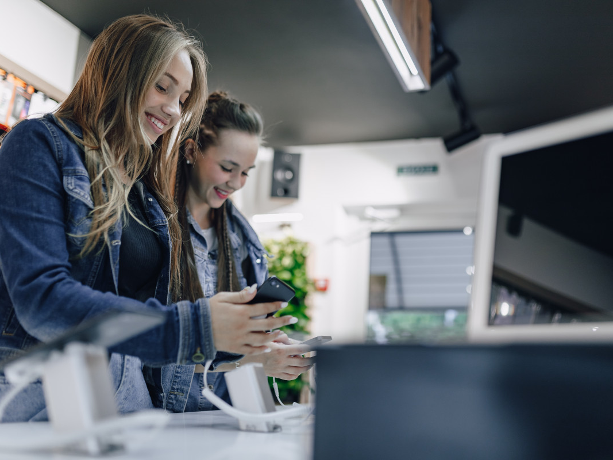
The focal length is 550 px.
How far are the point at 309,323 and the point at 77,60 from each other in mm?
2647

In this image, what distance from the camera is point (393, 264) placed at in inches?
195

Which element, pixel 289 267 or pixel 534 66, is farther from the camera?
pixel 289 267

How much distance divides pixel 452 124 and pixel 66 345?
14.1 feet

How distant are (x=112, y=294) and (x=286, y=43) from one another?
117 inches

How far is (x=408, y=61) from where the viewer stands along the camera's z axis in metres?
2.77

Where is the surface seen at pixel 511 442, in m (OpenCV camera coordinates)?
(0.19, 0.20, 0.52)

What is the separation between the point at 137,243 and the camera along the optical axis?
3.34 ft

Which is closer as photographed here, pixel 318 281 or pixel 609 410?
pixel 609 410

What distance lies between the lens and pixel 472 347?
52 cm

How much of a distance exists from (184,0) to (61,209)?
2532mm

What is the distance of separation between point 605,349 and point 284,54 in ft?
10.9

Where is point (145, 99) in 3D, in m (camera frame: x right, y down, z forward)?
(-0.32, -0.26, 1.11)

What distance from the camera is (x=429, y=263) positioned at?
480 cm

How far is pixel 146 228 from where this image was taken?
3.48ft

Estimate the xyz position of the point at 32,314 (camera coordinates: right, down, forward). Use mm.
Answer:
(-362, 112, 733)

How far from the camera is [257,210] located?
16.9 ft

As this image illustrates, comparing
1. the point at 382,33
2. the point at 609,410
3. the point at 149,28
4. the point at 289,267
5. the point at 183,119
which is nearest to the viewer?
the point at 609,410

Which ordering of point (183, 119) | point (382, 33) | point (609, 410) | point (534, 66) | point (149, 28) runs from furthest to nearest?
point (534, 66), point (382, 33), point (183, 119), point (149, 28), point (609, 410)

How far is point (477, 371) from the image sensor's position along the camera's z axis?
523 mm

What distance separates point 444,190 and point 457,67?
4.20ft

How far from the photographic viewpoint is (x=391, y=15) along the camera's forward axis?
7.46 ft

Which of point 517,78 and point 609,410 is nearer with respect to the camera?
point 609,410
